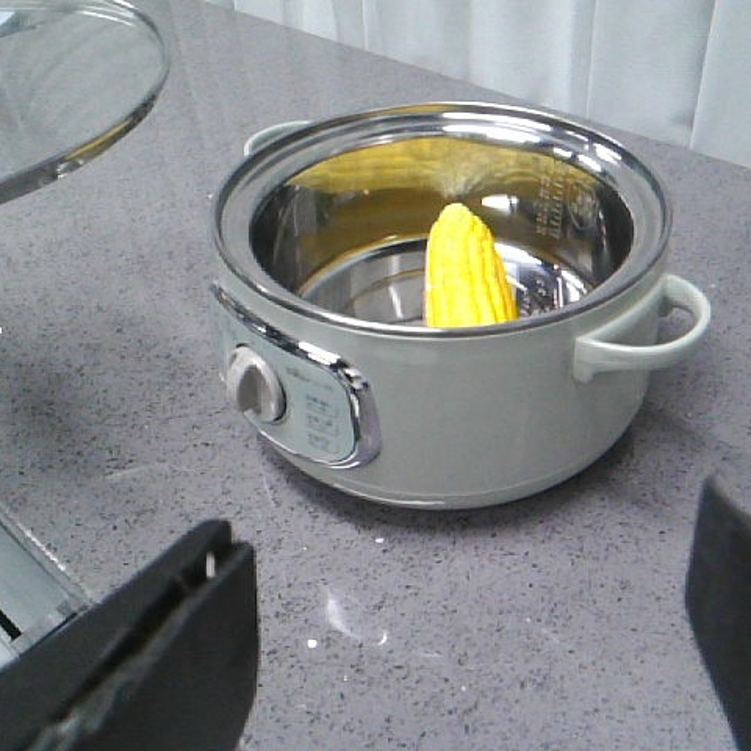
[request] what's the forward distance to the corn from the fingertips along the gripper's pointing direction
Answer in inches. No need to be exact.
[reply] approx. 12 inches
[request] depth from camera for the pot handle @ (598, 355)
Answer in inches. No need to be exact.
[reply] approx. 13 inches
[request] How far is the pot handle @ (598, 355) displaced sideways from the gripper fingers? Answer in inches. No need to be exact.
[reply] right by 2 inches
